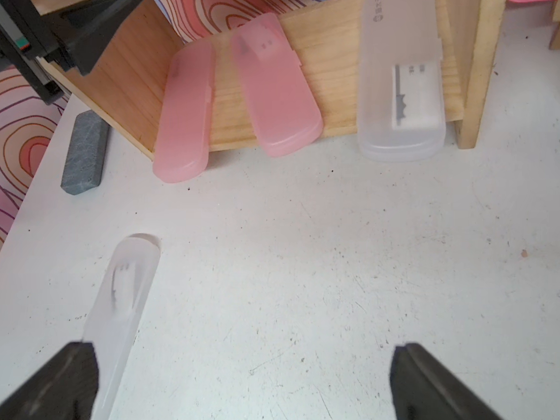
Left or right of the gripper: the pink case at pixel [279, 98]?
Answer: right
how far do I still have to push forward to be even with the pink case at pixel [279, 98]
Answer: 32.1 cm
